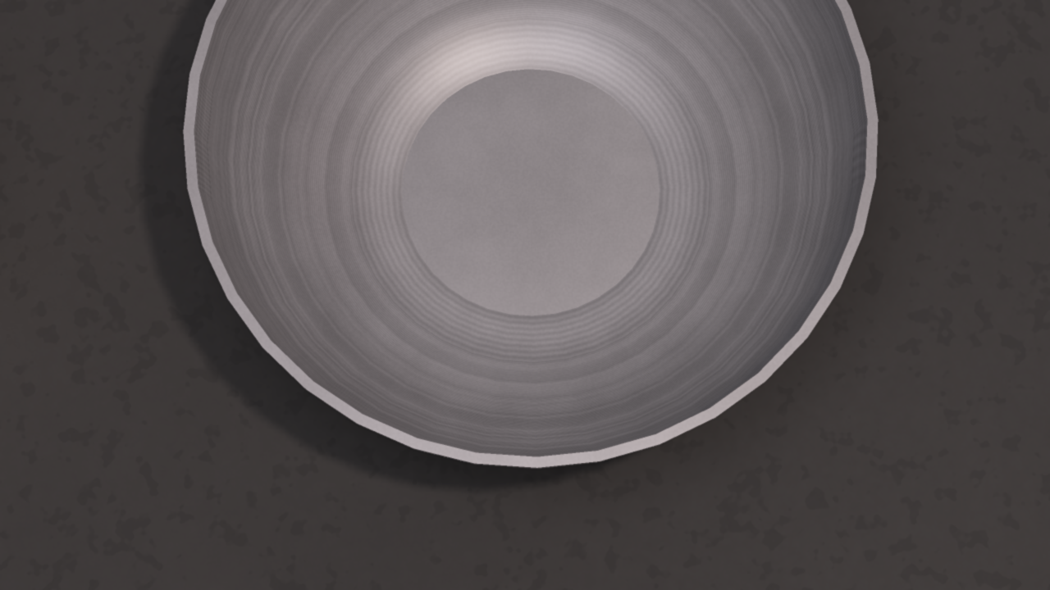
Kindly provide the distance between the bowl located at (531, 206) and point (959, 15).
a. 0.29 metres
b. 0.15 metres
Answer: b.
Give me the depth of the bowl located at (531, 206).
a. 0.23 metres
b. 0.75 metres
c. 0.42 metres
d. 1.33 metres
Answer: b.
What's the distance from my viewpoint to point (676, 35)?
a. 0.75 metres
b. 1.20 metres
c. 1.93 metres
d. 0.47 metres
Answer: a.
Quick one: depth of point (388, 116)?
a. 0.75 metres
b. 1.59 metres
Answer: a.
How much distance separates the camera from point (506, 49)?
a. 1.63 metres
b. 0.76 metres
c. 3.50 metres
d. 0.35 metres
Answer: b.
